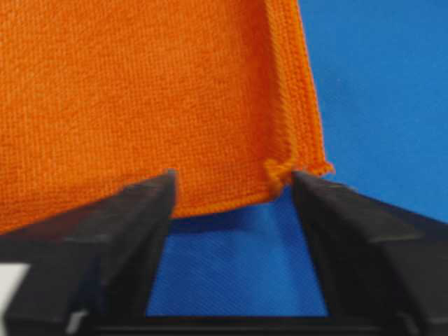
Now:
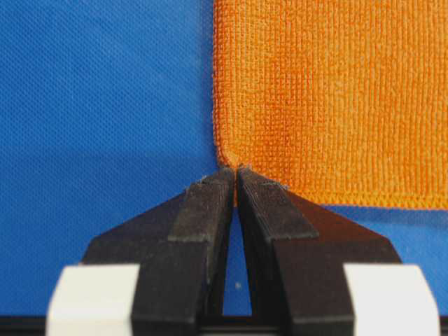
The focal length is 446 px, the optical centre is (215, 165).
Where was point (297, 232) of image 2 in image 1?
on the gripper
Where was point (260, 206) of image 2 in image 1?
on the gripper
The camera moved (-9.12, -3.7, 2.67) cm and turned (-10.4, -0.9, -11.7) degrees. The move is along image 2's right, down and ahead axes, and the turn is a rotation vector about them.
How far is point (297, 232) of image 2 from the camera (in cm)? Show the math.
In image 1: it moves with the camera, so can't triangulate
Depth by eye ≈ 8.5 cm
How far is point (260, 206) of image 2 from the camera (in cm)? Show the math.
In image 1: it moves with the camera, so can't triangulate
Depth by eye ≈ 10.5 cm
